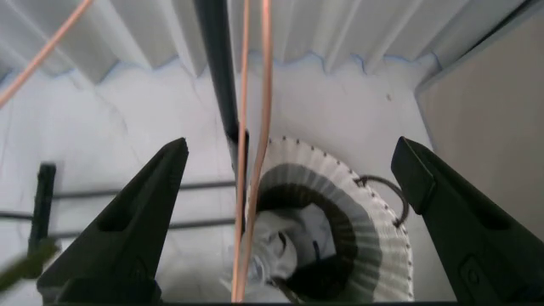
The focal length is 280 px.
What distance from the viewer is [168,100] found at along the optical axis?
1.181 metres

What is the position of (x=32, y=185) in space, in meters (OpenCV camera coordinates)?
(-0.893, 0.129, 1.024)

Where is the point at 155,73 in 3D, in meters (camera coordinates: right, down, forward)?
(-0.498, -0.347, 1.209)

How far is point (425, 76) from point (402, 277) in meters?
1.087

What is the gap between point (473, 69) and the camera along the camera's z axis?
1.015m

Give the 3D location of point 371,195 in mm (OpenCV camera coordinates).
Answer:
(251, 108, 669)

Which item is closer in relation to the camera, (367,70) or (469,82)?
(469,82)

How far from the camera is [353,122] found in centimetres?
123.8

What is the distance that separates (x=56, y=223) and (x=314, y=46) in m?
1.239

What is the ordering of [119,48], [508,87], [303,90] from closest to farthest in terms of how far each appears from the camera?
[508,87] < [119,48] < [303,90]

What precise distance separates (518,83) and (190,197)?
1208mm

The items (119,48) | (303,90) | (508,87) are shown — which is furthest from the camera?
(303,90)

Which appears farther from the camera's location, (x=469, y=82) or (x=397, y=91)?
(x=397, y=91)

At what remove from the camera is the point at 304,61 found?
1305mm

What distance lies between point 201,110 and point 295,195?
54.1cm

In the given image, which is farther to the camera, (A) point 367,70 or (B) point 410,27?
(A) point 367,70

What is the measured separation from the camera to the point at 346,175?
69.5 centimetres

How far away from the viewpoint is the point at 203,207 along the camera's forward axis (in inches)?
41.76

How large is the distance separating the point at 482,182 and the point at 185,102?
1.226m

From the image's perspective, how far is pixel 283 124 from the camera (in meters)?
1.201

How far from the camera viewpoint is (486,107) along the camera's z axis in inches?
38.72

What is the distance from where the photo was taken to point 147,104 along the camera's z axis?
3.824ft

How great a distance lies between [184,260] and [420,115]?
121.3cm
